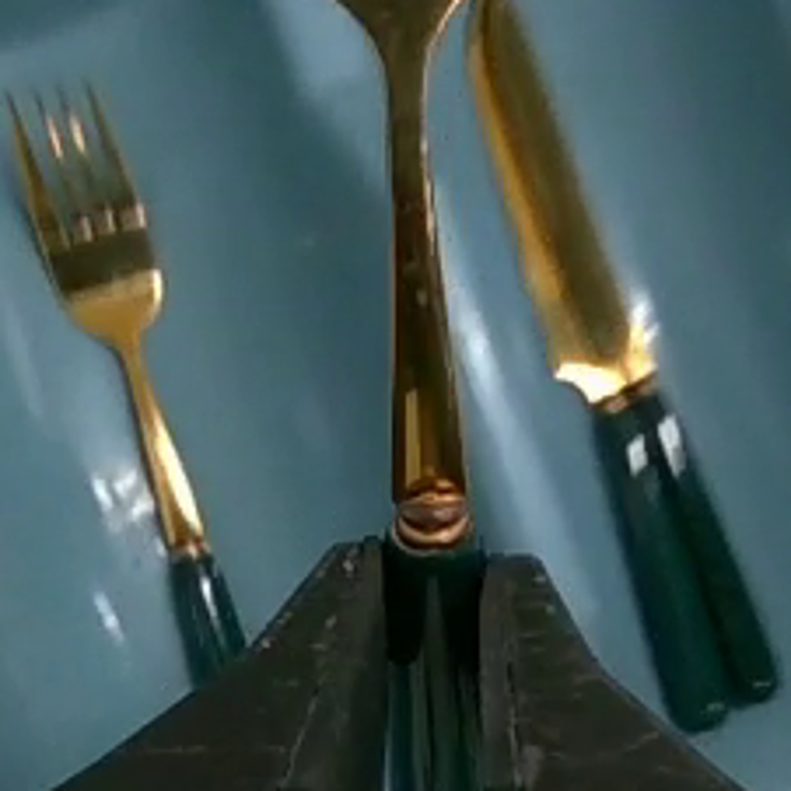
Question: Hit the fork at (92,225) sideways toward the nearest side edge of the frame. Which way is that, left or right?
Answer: left

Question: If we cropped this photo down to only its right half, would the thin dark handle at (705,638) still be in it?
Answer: yes

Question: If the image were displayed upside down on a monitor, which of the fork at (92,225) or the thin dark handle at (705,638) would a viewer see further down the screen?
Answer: the fork

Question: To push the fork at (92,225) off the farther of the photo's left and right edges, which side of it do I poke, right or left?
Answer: left

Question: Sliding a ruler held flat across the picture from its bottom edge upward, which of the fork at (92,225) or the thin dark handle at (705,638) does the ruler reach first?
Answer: the thin dark handle

